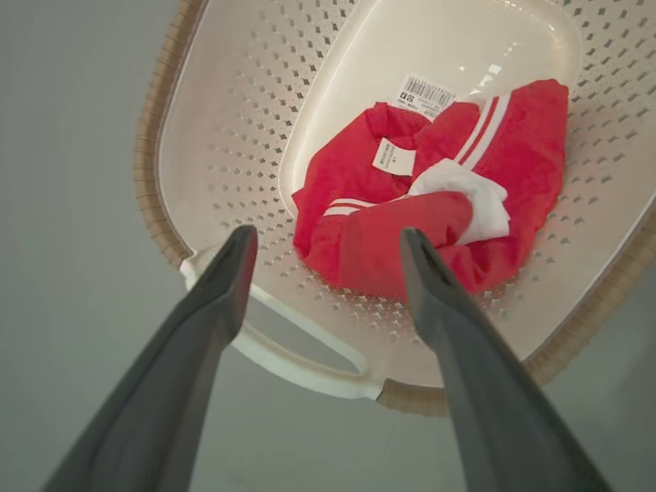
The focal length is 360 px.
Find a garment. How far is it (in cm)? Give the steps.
Position in the image: (487, 170)
Endpoints: (298, 215), (562, 179)
Span in pixels = sqrt((562 - 298)**2 + (215 - 179)**2) = 266 px
Actual span ~ 18.5 cm
Distance from the camera = focal length * actual span / span in pixels = 360 * 18.5 / 266 = 25.0 cm
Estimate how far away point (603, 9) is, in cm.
22.4
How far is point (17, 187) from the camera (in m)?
0.40
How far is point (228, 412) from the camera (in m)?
0.36
